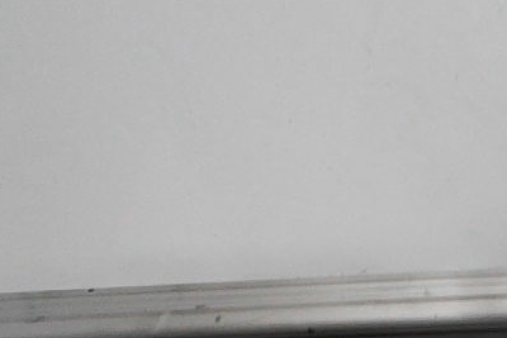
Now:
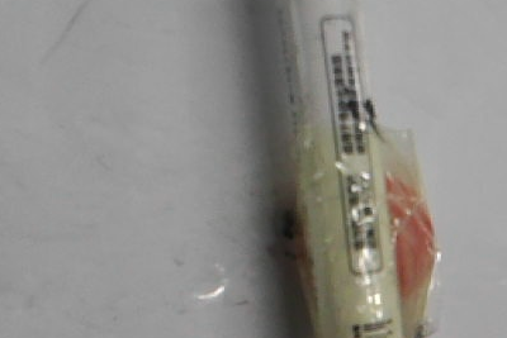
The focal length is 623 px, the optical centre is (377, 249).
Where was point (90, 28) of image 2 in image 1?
out of view
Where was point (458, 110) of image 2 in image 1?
out of view
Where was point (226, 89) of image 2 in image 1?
out of view
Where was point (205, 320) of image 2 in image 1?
out of view
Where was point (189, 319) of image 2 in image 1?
out of view
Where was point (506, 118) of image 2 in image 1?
out of view
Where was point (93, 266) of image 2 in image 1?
out of view
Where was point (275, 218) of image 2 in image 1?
out of view
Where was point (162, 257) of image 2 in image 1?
out of view
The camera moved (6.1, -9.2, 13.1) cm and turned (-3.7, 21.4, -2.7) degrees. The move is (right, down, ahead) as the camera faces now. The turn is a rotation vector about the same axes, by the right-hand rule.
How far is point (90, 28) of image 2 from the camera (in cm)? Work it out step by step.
Match in image 1: out of view, so can't triangulate
Depth ≈ 11.2 cm
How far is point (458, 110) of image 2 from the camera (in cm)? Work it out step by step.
Match in image 1: out of view, so can't triangulate
Depth ≈ 13.6 cm
